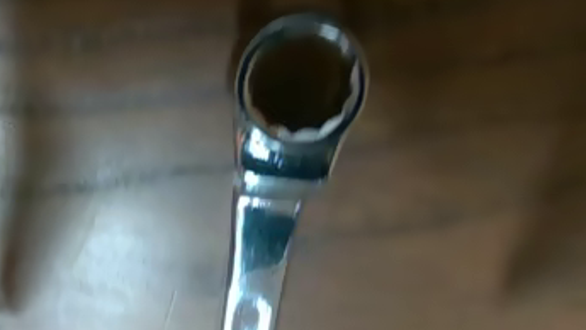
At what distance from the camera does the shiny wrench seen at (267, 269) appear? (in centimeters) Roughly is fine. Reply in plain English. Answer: I'd estimate 10 centimetres.
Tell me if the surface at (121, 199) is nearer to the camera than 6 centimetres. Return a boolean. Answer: false
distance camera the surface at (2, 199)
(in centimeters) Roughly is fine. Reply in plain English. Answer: Around 9 centimetres.
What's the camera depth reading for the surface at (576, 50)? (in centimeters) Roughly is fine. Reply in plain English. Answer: Its depth is about 9 centimetres.
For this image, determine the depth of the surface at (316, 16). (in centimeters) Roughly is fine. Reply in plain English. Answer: That's 8 centimetres.
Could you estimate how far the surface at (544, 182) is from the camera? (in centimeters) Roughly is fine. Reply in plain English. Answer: Around 10 centimetres.
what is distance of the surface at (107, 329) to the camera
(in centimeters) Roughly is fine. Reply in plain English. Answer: Looks like 10 centimetres.
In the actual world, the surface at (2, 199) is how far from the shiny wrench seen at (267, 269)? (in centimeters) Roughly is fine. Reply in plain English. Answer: Just about 5 centimetres.
